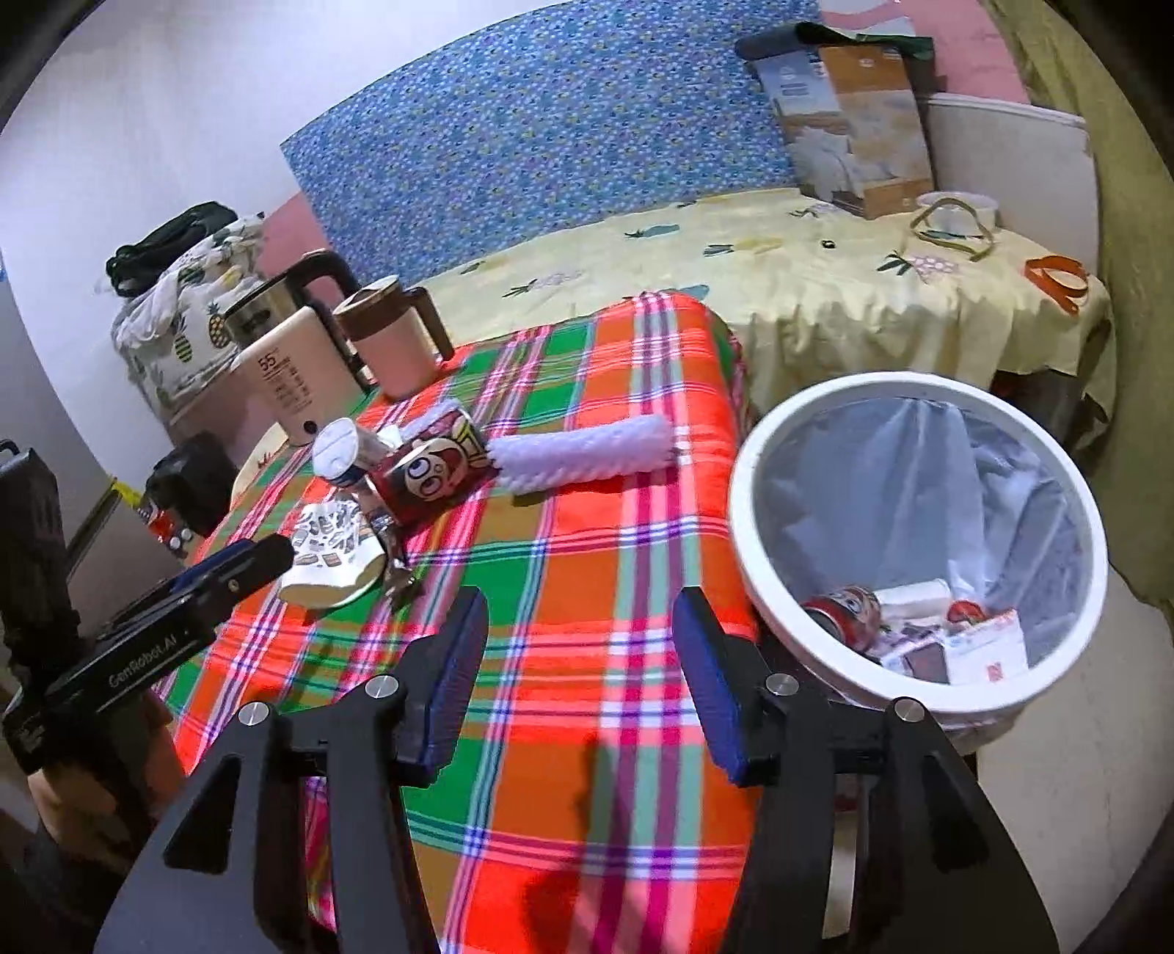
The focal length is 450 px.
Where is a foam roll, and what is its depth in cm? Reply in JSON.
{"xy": [588, 456], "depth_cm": 20.8}
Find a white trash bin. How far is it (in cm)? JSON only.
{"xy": [756, 544], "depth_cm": 15.9}
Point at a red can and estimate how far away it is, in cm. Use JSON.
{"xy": [844, 613], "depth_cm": 18.6}
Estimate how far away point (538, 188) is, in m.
0.948
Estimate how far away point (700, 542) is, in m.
0.175
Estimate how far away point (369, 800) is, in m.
0.050
